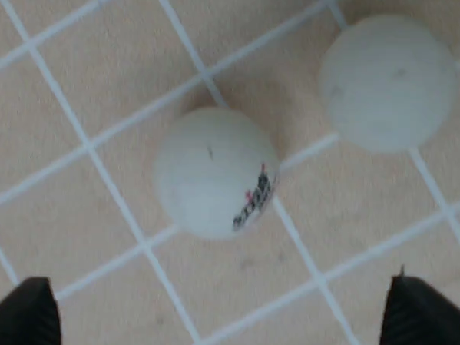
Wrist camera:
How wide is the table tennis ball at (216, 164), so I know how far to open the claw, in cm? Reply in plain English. Looks like 3.6 cm.
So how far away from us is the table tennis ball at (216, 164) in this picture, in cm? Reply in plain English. Roughly 20.0 cm from the viewpoint.
